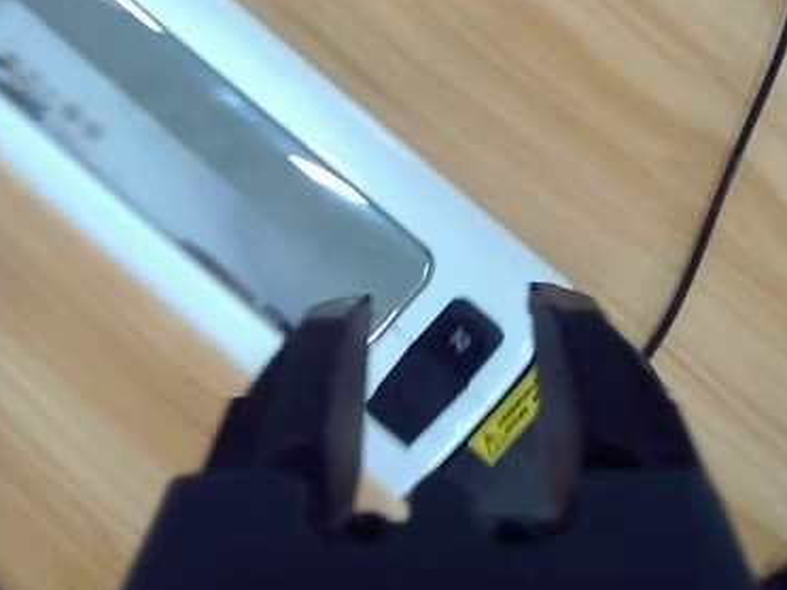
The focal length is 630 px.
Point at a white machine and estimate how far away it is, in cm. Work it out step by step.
Location: (145, 105)
Edge pixels: (149, 288), (325, 78)
Apparent span = sqrt((325 - 149)**2 + (288 - 78)**2) = 274 px
Real span ~ 9.0 cm
Depth = focal length * real span / apparent span = 630 * 9.0 / 274 = 20.7 cm
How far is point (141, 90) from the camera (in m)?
0.193
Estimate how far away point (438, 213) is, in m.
0.198
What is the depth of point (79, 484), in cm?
42.0
